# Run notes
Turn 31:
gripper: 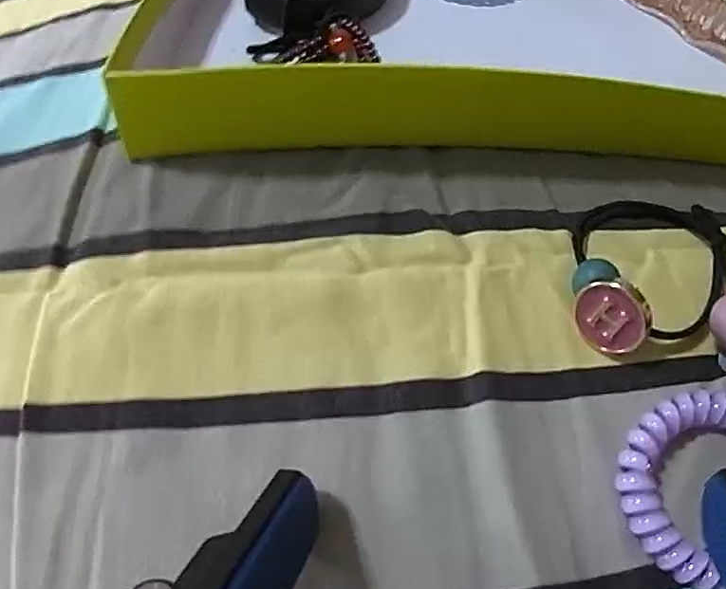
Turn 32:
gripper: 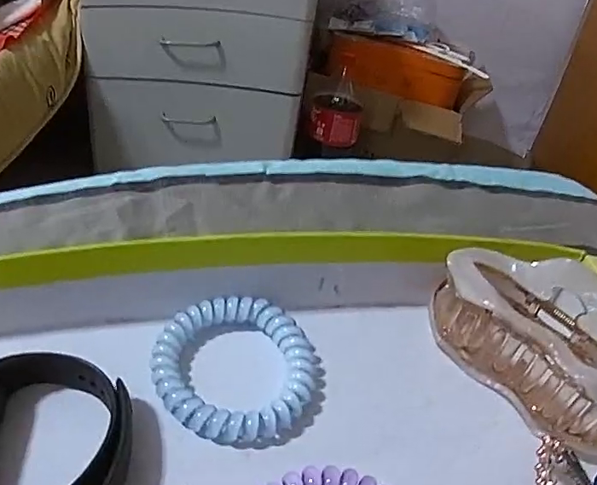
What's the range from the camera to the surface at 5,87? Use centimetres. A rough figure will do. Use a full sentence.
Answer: The range from the camera to the surface at 5,87 is 68 cm.
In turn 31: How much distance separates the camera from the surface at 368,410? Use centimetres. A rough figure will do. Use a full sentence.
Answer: The distance from the camera to the surface at 368,410 is 13 cm.
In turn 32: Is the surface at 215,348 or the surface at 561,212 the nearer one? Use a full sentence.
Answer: For the surface at 215,348 versus the surface at 561,212, closer to the camera is the surface at 215,348.
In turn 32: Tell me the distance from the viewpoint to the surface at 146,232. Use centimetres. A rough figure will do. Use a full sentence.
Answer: From the lens, the surface at 146,232 is about 21 cm away.
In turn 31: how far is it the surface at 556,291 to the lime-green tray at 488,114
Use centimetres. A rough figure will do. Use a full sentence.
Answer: The vector from the surface at 556,291 to the lime-green tray at 488,114 has a length of 6 cm.
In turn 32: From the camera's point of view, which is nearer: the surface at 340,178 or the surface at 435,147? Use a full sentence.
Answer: Out of the surface at 340,178 and the surface at 435,147, closest to the camera is the surface at 340,178.
